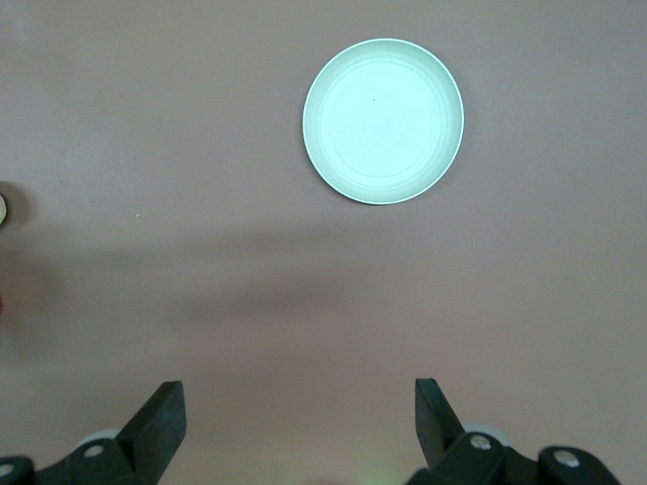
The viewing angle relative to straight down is 11 deg.
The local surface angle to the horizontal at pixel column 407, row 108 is 1 deg.
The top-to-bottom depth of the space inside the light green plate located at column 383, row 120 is 1.3 centimeters.
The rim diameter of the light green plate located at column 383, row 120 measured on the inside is 20.9 centimeters.
